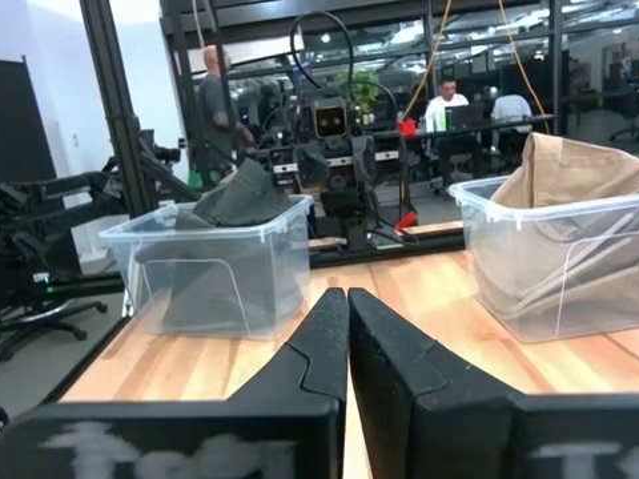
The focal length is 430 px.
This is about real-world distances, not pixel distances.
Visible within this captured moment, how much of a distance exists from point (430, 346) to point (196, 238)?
474 mm

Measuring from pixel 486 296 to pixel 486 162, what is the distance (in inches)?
136.82

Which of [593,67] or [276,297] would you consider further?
[593,67]

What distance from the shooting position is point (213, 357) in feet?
1.690

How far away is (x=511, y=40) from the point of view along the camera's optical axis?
385.5 centimetres

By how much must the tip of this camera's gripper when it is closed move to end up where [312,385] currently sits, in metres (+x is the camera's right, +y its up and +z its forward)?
(-0.010, -0.002, -0.048)

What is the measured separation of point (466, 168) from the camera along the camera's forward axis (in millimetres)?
3734

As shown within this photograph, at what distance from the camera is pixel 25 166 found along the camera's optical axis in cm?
310.8

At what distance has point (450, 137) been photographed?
3679 millimetres

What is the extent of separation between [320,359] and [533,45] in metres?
4.613

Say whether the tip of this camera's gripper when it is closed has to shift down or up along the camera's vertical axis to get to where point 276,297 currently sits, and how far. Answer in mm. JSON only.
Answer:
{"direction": "down", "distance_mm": 52}

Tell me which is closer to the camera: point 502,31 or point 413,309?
point 413,309

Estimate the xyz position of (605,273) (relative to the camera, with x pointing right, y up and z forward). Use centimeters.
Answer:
(28.5, -3.4, 43.3)

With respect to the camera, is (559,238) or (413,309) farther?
(413,309)

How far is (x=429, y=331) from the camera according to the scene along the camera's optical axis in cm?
50.6

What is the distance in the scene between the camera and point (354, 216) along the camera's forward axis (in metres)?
0.747

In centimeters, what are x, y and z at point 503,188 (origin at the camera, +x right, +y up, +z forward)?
(22.9, 6.4, 54.1)

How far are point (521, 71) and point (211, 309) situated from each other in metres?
4.176

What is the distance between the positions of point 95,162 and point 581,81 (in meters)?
4.392

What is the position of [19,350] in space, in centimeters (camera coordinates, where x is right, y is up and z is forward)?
(-171.8, -63.6, 243.1)

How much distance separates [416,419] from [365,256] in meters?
0.692

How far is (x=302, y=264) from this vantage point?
2.053ft

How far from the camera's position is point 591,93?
12.869 feet

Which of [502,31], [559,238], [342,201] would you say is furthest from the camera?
[502,31]

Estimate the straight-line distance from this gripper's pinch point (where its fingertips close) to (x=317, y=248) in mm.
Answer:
672

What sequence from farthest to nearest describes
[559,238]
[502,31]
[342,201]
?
[502,31] → [342,201] → [559,238]

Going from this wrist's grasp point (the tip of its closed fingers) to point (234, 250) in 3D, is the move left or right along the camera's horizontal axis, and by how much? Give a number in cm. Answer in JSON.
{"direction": "left", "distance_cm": 11.1}
